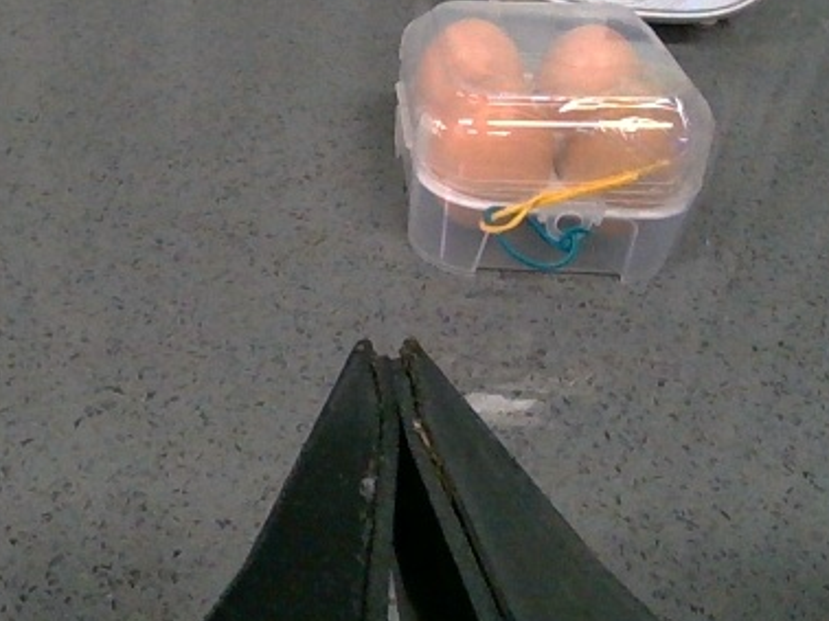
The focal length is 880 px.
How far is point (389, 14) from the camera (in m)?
0.50
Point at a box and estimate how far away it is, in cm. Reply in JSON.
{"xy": [551, 132], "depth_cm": 28.9}
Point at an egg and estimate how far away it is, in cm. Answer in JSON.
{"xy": [591, 60], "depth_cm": 32.9}
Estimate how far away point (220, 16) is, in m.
0.49
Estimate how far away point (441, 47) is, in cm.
32.8
